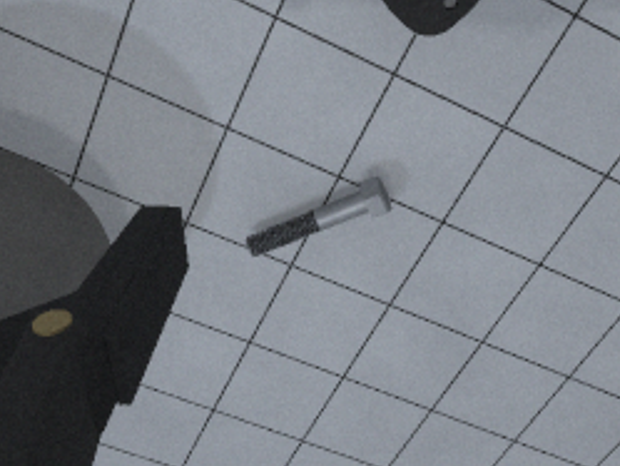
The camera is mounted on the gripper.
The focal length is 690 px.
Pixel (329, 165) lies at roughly 230 mm from the camera.
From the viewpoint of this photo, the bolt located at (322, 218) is 229 mm away.
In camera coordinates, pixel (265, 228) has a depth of 244 mm.
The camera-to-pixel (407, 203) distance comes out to 235 mm.
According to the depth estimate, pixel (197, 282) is 259 mm from the camera.
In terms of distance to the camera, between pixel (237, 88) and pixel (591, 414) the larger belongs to pixel (591, 414).
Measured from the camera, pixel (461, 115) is 217 mm away.
